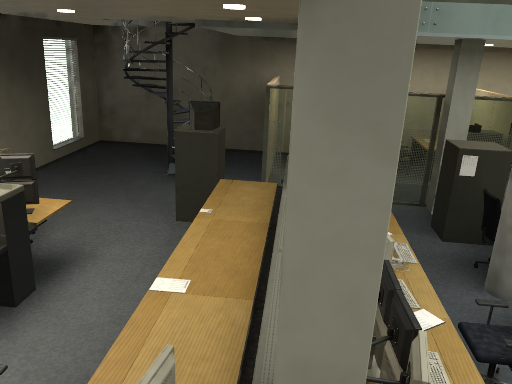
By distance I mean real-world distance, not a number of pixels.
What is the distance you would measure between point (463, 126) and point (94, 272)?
611.7cm

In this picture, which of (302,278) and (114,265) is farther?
(114,265)

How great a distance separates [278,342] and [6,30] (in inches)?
341.53

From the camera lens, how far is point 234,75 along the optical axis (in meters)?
11.345

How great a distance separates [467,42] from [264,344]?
257.60 inches

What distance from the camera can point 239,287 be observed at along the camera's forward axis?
3744mm

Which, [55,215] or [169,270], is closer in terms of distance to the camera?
[169,270]

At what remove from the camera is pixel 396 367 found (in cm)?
233.9

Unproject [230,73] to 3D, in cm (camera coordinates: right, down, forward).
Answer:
(-65.1, -302.5, 1134.1)

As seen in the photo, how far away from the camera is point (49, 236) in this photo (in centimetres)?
628.9

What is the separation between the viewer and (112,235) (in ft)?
21.058

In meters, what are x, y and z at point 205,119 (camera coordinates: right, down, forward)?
(-0.757, -1.087, 6.660)

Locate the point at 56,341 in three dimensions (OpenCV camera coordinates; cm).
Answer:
(-184.6, 138.4, 411.2)

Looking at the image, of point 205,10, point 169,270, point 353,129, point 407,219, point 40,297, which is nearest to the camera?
point 353,129

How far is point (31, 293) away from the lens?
4.859 metres

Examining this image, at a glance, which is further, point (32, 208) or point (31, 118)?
point (31, 118)

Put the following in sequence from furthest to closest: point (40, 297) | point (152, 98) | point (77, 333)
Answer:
1. point (152, 98)
2. point (40, 297)
3. point (77, 333)

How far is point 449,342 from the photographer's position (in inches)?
124.05

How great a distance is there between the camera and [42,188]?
27.192 ft

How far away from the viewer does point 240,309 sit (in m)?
3.430

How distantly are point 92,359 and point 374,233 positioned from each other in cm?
333.2

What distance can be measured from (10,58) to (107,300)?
582.4 cm

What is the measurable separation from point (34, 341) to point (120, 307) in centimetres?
86.5
